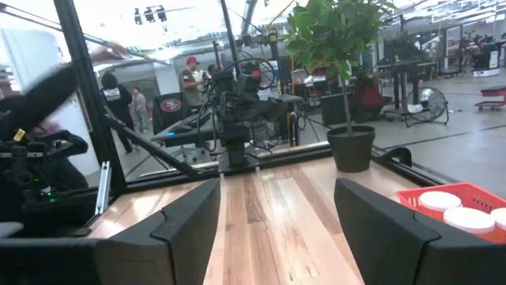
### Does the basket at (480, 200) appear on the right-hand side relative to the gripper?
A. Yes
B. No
A

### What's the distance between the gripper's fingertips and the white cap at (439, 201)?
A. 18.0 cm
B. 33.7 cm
B

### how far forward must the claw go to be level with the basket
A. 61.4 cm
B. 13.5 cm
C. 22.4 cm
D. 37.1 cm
C

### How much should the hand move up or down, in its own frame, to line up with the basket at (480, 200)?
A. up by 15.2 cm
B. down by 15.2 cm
B

